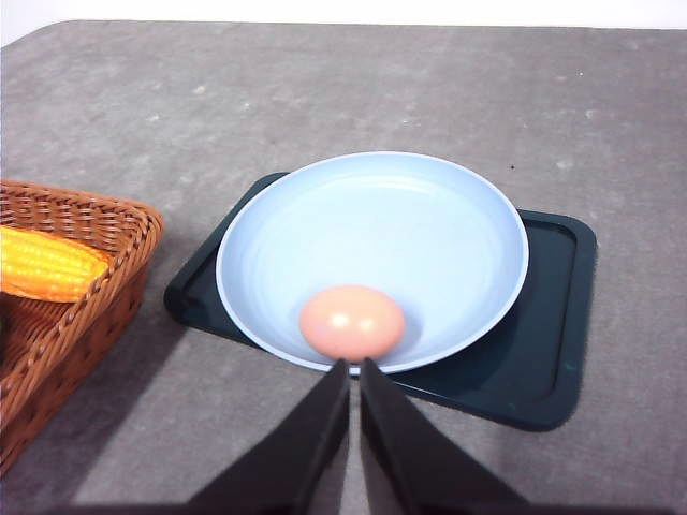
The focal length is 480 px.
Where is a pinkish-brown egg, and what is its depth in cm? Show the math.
Pixel: (352, 322)
Endpoints: (298, 323), (405, 323)
Apparent size = 405 − 298 = 107 px
Physical size ≈ 5.8 cm
Distance from the camera = focal length × physical size ÷ apparent size = 480 × 5.8 ÷ 107 = 26.0 cm
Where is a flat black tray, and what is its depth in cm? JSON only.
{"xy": [547, 365], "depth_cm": 26.9}
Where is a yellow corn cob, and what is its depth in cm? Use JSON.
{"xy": [48, 264], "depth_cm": 30.7}
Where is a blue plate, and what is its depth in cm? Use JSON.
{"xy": [408, 225], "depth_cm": 35.3}
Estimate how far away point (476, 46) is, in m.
0.57
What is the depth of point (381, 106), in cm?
49.9
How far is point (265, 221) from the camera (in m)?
0.35
